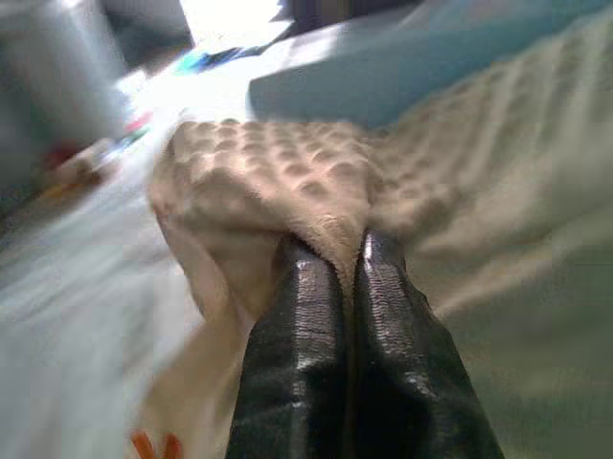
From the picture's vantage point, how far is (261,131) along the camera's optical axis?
15.4cm

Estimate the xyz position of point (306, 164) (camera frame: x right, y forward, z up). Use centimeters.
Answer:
(-0.2, 11.9, 1.9)

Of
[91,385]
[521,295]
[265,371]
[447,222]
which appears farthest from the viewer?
[91,385]

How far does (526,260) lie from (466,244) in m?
0.016

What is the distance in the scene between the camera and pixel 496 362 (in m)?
0.082

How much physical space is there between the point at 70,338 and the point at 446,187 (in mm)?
1071

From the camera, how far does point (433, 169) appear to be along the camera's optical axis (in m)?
0.132

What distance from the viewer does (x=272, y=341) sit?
6.0 centimetres

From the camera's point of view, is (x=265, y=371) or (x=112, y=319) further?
(x=112, y=319)

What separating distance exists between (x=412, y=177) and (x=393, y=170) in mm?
12

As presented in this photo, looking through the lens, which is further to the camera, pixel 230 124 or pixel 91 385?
pixel 91 385

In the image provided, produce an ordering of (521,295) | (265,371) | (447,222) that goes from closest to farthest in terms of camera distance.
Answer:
(265,371) < (521,295) < (447,222)

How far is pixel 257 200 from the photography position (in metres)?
0.099

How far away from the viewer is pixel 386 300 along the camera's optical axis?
65mm

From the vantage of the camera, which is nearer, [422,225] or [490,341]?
[490,341]

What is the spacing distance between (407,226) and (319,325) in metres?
0.054

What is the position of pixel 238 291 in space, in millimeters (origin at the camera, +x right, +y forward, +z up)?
(-22, 117, -19)

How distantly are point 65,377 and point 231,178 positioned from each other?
99.4cm

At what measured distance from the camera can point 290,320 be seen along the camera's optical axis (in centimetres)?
6.2

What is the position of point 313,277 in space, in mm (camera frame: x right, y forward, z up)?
(0, 70, -9)

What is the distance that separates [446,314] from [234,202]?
0.061 metres

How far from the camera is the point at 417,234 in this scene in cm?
10.6

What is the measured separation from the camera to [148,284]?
3.369 feet
